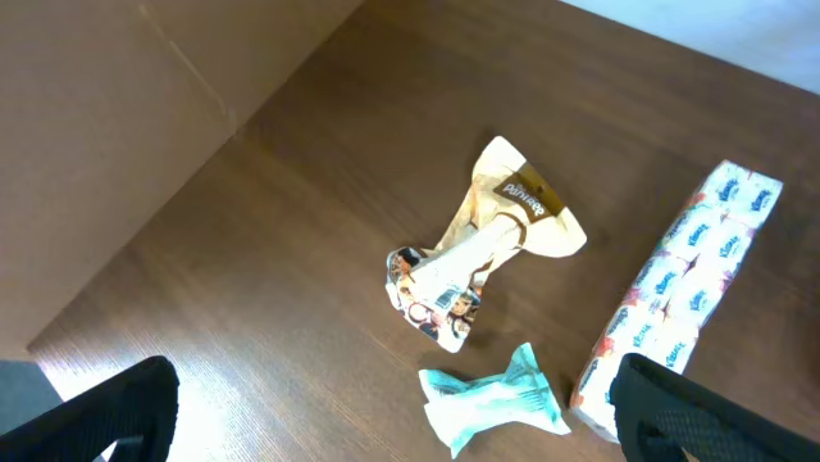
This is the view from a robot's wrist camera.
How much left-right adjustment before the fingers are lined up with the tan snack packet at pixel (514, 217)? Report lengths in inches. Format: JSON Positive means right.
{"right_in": 4.2}

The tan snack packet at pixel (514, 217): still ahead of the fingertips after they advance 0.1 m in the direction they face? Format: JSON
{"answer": true}

